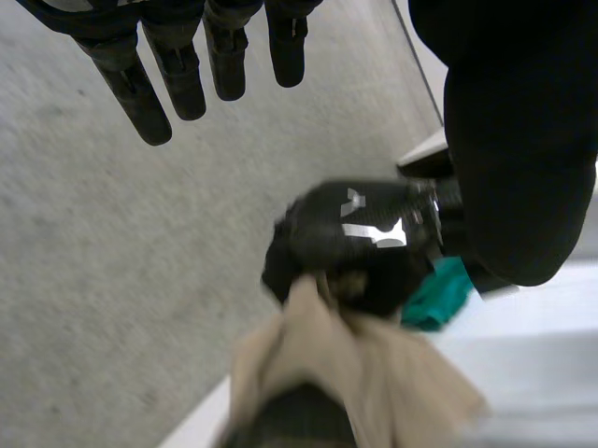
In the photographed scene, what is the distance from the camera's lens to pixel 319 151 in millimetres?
1211

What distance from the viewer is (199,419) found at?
2.014 ft

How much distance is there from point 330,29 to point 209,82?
0.865m

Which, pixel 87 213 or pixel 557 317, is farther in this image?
pixel 87 213

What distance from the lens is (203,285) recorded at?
739 mm

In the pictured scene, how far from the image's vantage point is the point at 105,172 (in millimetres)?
645

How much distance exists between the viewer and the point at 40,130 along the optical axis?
581 millimetres

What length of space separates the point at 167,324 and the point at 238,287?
18.5 cm

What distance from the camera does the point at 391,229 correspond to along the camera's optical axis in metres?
0.229

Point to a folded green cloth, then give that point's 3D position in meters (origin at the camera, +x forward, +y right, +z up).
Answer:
[439,294], at (0.554, 0.211, -0.102)

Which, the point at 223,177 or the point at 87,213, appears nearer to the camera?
the point at 87,213

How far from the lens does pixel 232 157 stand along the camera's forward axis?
897mm

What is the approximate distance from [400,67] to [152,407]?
2.157 m

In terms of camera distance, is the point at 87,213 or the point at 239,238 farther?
the point at 239,238

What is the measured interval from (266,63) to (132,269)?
2.530 ft

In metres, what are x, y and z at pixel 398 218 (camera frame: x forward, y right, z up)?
(0.233, 0.063, 0.005)

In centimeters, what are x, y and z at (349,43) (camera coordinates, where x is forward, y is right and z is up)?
(165.3, 22.6, 83.4)

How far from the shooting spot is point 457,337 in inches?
19.77
